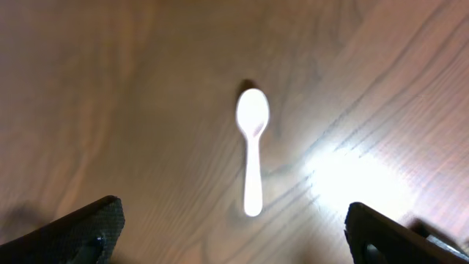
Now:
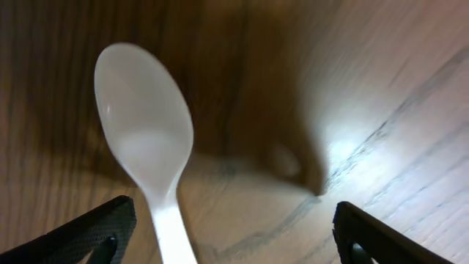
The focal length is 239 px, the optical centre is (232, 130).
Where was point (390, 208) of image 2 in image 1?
[341, 156]
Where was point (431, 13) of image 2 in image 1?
[349, 85]
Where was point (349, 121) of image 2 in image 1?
[324, 119]
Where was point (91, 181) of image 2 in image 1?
[223, 136]
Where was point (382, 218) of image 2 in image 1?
[338, 160]
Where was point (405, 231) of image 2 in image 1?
[348, 167]
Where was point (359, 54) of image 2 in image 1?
[327, 96]
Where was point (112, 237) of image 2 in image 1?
on the gripper
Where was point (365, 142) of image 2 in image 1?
[330, 127]
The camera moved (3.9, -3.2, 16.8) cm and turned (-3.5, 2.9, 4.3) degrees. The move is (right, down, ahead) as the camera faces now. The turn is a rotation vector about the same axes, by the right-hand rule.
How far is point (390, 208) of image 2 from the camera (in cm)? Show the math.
In image 1: (341, 156)
Lens distortion: small
Corrected for the turn = (341, 156) rotated by (3.5, -2.9, -4.3) degrees = (327, 133)
Disparity in y = 133 - 208 = -75 px
Pixels from centre = 133 - 130 = 3 px
Depth = (focal length · move down - pixels from centre · move ahead) / disparity = (239 · (-3.2) - 3 · 16.8) / (-75) = (-764.8 - 50.4) / (-75) = -815.2 / (-75) = 10.9 cm
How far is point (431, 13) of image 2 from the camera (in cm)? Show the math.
In image 1: (349, 85)
Lens distortion: small
Corrected for the turn = (349, 85) rotated by (3.5, -2.9, -4.3) degrees = (332, 63)
Disparity in x = 332 - 431 = -99 px
Pixels from centre = 332 - 232 = 100 px
Depth = (focal length · move right - pixels from centre · move ahead) / disparity = (239 · 3.9 - 100 · 16.8) / (-99) = (932.1 - 1680) / (-99) = -747.9 / (-99) = 7.6 cm
